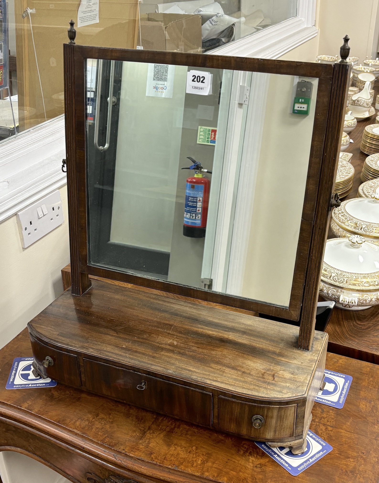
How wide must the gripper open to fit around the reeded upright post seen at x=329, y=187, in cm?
Close to 2.1 centimeters.
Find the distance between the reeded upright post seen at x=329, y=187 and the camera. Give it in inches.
Its depth is about 47.8 inches.
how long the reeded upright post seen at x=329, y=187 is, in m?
Around 0.540 meters, longest side.
